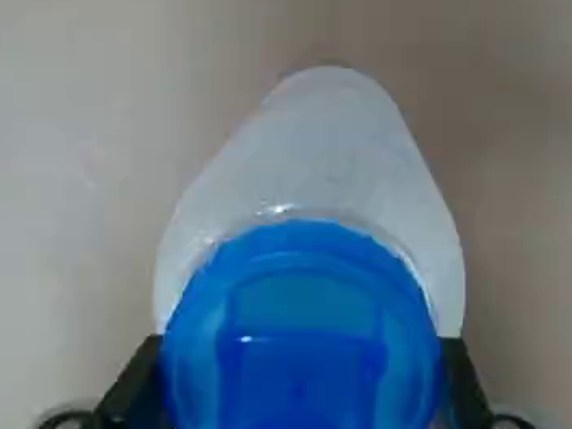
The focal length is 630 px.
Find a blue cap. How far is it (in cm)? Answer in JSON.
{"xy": [300, 346], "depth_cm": 12.7}
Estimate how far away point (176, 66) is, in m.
0.36
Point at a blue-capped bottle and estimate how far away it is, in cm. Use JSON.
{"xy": [312, 276], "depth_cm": 13.4}
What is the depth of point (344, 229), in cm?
14.6
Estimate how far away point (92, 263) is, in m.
0.39
